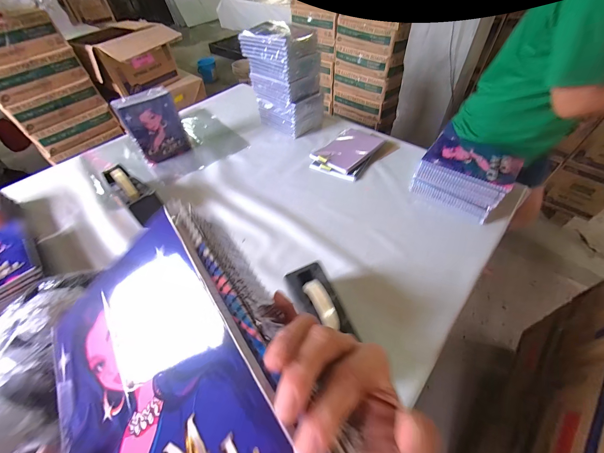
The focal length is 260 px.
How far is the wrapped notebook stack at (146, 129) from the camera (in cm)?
86.0
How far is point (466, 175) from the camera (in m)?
0.608
